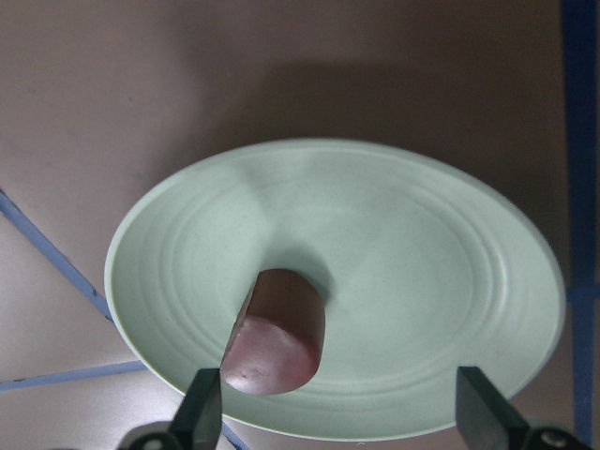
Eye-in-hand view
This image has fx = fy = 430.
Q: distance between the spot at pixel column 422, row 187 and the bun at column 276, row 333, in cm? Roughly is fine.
8 centimetres.

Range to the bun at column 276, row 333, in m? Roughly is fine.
0.18 metres.

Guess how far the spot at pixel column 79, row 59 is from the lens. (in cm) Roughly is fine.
15 centimetres.

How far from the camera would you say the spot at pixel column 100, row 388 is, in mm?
301 millimetres.

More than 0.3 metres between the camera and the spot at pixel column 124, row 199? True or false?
False.

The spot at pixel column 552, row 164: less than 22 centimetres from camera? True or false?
True.

